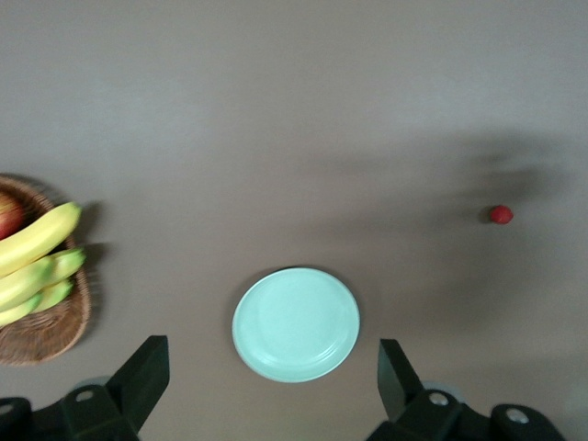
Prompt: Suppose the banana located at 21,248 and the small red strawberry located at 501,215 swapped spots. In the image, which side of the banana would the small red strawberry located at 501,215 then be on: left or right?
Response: left

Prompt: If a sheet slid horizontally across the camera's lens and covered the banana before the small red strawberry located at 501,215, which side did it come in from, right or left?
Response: left

